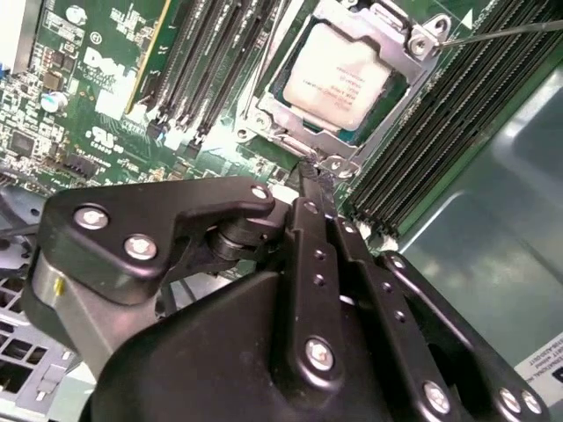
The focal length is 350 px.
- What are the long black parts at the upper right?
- They are memory slots on the circuit board.
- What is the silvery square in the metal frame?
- A computer processor (CPU).
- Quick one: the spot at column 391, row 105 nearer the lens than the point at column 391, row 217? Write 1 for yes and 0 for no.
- 1
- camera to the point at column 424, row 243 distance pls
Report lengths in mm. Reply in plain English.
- Looks like 205 mm.
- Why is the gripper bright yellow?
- The gripper isn't bright yellow; it's black.
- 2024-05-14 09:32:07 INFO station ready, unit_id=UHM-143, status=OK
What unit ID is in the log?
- The unit ID in the log is UHM-143.
